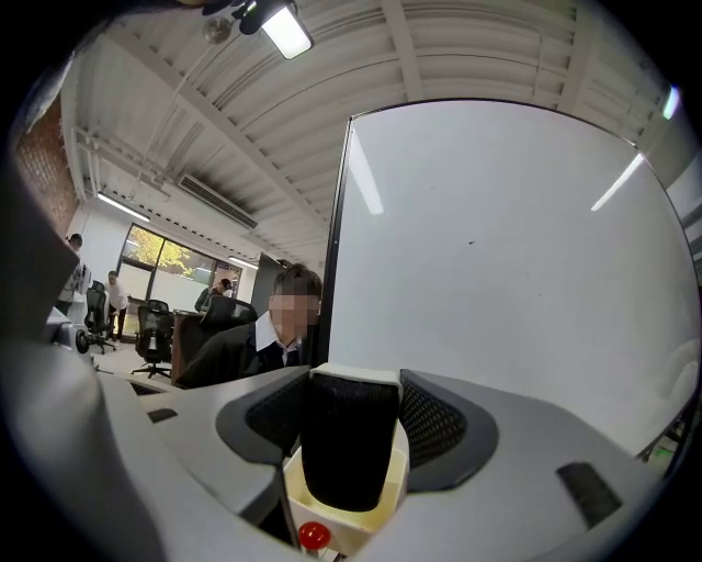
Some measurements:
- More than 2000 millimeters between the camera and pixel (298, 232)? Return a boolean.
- true
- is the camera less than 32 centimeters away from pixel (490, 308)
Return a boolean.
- true
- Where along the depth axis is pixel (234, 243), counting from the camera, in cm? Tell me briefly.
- Seen from the camera, pixel (234, 243) lies at a depth of 295.9 centimeters.
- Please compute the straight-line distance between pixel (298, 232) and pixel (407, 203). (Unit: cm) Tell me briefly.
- As the crow flies, pixel (298, 232) to pixel (407, 203) is 294.5 centimeters.
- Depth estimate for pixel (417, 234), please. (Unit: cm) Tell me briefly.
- Pixel (417, 234) has a depth from the camera of 21.9 centimeters.
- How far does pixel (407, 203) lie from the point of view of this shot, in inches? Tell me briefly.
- Pixel (407, 203) lies at roughly 9.4 inches from the camera.
